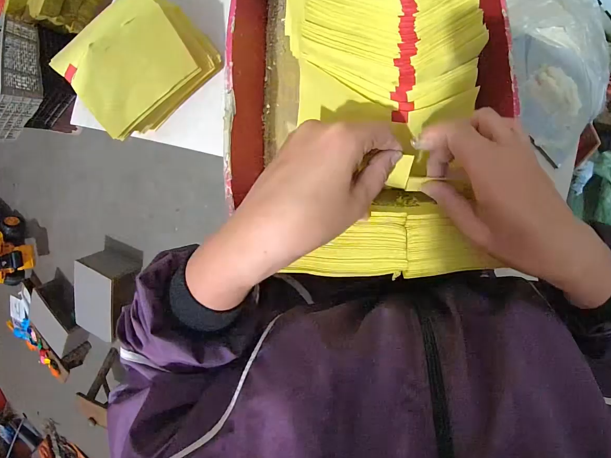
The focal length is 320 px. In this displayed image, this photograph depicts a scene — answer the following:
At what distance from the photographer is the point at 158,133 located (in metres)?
0.41

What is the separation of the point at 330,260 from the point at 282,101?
0.22 meters

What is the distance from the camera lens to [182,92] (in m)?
0.36

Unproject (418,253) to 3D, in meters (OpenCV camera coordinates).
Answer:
(0.095, 0.021, 0.258)

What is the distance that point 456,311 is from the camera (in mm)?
229

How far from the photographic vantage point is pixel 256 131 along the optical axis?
0.36 m

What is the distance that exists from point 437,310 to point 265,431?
16.0 cm

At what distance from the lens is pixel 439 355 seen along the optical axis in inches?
7.46

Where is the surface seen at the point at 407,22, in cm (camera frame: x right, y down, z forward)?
(8.1, -18.0, 22.6)

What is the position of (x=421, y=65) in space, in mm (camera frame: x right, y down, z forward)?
(94, -141, 235)

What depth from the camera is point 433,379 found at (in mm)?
173

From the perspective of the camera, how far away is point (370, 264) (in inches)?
10.42

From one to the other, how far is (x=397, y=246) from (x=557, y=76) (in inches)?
13.44

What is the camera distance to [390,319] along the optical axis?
9.22 inches

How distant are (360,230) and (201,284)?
13.2 cm

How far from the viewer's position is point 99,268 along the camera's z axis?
92.1 cm
